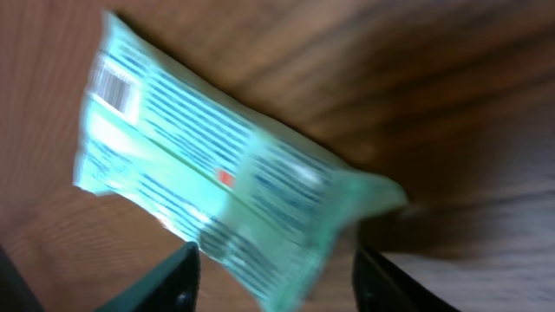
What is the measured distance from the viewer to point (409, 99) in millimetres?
78

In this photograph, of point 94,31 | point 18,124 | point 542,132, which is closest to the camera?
point 542,132

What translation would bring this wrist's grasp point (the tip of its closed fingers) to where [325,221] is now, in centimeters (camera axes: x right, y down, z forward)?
(1.8, -1.2, 0.3)

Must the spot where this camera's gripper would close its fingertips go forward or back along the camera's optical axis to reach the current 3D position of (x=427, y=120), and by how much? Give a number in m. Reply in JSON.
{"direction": "back", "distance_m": 0.017}

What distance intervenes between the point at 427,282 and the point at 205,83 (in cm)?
10.5

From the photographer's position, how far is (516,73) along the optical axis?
2.56 inches

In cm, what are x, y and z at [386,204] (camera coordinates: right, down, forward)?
(3.6, 1.6, 9.0)

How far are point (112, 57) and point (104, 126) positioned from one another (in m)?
0.03

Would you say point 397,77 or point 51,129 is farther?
point 51,129

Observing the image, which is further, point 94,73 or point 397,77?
point 94,73

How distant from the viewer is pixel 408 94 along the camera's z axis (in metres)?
0.08

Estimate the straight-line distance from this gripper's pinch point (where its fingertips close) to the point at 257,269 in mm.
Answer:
23

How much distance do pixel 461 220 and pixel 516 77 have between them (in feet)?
0.13

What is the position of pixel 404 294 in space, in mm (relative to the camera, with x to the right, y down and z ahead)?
(28, 30, 61)

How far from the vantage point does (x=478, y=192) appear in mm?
77

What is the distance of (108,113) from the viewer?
12.0cm

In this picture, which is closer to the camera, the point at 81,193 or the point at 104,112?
the point at 104,112

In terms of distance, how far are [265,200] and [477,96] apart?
7.0 centimetres

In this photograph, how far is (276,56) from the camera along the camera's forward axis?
9.1 centimetres

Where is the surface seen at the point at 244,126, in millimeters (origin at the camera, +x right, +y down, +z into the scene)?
(-11, -10, 98)

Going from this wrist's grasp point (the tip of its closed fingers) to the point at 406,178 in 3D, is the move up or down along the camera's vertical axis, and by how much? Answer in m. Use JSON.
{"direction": "up", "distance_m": 0.027}

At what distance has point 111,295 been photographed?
0.756 ft

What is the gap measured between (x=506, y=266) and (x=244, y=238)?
0.279 ft

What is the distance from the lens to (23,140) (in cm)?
20.5

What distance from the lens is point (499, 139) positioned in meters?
0.07

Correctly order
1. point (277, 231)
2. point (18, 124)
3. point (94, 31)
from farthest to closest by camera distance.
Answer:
point (18, 124)
point (94, 31)
point (277, 231)
